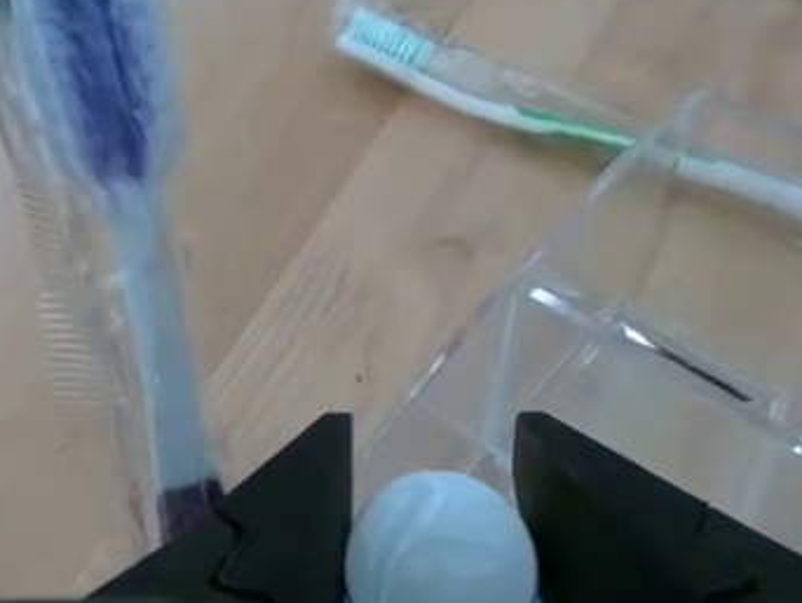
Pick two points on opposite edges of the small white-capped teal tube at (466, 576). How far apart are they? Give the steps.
Actual size ~ 2.1 cm
Edges: (348, 576), (538, 576)
Size in the image = 538 - 348 = 190 px
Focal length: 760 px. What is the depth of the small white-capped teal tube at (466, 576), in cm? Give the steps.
Depth = focal length * actual size / size in the image = 760 * 2.1 / 190 = 8.4 cm
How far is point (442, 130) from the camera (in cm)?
24.4
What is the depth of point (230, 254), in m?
0.226
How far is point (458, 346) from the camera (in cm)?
20.7
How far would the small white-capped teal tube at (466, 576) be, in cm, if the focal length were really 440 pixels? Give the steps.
Depth = focal length * actual size / size in the image = 440 * 2.1 / 190 = 4.9 cm
